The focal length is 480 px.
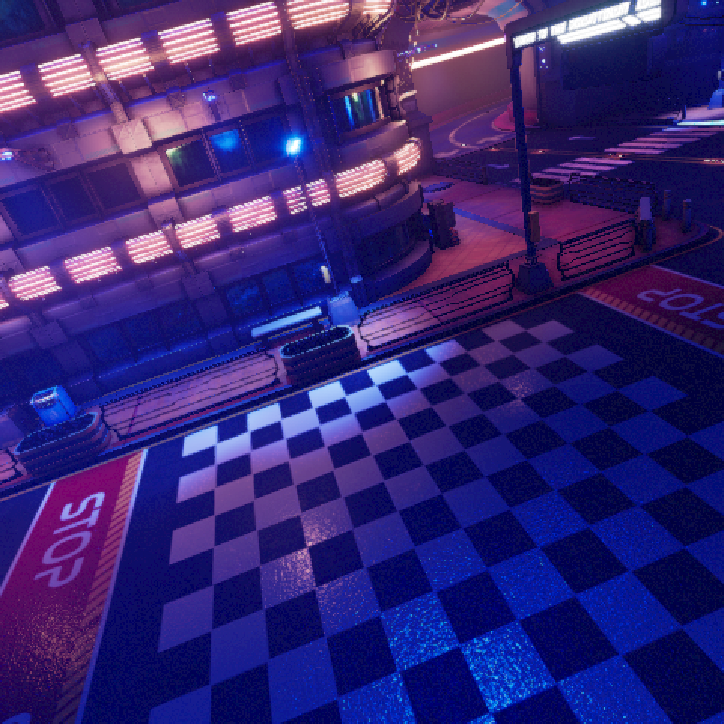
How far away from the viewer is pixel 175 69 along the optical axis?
13428mm

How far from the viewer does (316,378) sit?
46.4ft

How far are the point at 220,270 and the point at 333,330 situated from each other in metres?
4.67

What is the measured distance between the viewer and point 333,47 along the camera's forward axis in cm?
1465

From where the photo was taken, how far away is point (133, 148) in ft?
46.0

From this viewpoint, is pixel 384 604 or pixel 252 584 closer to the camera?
pixel 384 604

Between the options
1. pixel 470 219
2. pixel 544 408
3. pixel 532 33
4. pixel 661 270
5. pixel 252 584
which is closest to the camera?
pixel 252 584

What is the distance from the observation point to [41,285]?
562 inches

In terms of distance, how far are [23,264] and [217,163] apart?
263 inches

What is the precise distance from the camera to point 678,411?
9.57m

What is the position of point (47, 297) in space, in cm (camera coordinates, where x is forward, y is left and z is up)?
(1535, 1008, 208)

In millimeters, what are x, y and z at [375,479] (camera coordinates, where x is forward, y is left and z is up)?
(10093, -283, -2455)

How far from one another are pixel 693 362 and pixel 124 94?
1631 centimetres

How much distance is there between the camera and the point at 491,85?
7652 centimetres

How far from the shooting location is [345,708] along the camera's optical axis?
6.47 m

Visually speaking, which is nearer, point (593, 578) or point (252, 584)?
point (593, 578)

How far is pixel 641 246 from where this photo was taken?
16161 millimetres

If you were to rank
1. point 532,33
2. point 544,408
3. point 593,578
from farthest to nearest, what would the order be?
point 532,33
point 544,408
point 593,578

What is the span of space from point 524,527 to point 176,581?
645 centimetres

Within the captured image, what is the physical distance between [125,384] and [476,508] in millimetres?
13438

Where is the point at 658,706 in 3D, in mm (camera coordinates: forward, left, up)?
(5648, -3455, -4015)

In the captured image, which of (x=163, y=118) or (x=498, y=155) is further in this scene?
(x=498, y=155)

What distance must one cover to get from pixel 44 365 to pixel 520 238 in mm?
18565
